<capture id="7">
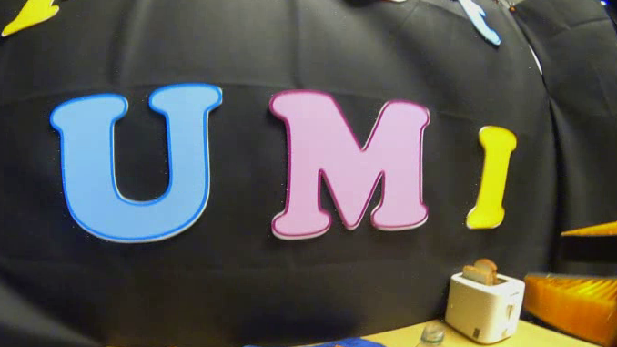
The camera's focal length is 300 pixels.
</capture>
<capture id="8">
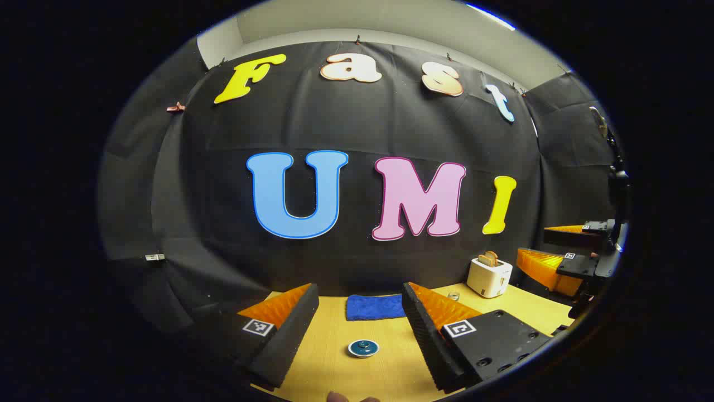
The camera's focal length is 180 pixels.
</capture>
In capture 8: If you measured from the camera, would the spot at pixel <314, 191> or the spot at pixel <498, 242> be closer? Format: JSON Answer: {"value": "spot at pixel <314, 191>"}
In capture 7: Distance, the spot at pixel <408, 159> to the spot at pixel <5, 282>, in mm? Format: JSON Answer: {"value_mm": 960}
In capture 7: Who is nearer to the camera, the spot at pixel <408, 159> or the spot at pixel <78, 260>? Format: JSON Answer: {"value": "spot at pixel <78, 260>"}
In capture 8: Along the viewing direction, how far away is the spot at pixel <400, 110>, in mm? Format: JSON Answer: {"value_mm": 575}
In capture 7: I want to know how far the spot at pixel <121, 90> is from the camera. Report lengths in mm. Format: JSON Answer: {"value_mm": 448}
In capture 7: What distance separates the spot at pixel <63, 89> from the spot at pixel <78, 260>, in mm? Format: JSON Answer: {"value_mm": 402}
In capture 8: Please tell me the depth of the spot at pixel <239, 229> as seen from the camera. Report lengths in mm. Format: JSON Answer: {"value_mm": 541}
